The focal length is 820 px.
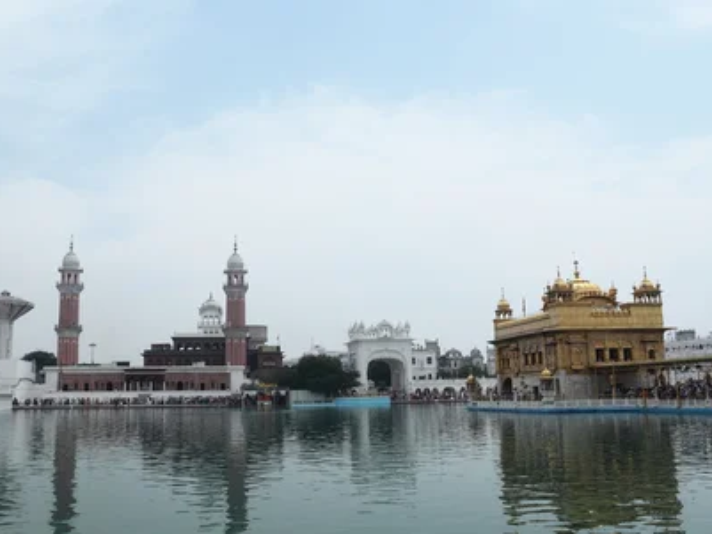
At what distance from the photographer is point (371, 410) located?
6175cm

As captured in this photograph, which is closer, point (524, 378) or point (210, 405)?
point (524, 378)

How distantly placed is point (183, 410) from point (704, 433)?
47.6 meters

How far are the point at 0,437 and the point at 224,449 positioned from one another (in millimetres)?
11183

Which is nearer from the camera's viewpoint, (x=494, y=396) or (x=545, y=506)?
(x=545, y=506)

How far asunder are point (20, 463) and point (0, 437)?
11.5 m

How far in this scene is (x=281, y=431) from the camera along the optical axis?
3296cm

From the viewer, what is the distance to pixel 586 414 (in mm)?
45807

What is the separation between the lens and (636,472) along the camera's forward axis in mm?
16954

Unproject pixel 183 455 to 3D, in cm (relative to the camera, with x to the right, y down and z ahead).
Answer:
(-470, 513, 2215)

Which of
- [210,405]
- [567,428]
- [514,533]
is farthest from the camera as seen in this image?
[210,405]

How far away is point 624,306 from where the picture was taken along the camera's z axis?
55.0 metres

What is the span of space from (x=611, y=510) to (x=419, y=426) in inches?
933

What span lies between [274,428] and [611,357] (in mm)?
27034

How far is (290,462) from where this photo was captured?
20.3 metres

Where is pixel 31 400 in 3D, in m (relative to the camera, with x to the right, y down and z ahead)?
(-31.52, 12.94, 77.90)

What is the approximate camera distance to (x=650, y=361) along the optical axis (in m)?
49.6

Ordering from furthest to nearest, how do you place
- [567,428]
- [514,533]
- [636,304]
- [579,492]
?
[636,304] > [567,428] > [579,492] > [514,533]

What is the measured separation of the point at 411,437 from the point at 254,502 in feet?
51.2

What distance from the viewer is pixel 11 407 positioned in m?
72.7

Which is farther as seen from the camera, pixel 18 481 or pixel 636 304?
pixel 636 304

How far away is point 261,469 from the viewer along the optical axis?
1874 centimetres

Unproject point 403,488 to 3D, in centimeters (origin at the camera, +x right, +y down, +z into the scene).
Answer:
(89, 415, 1546)
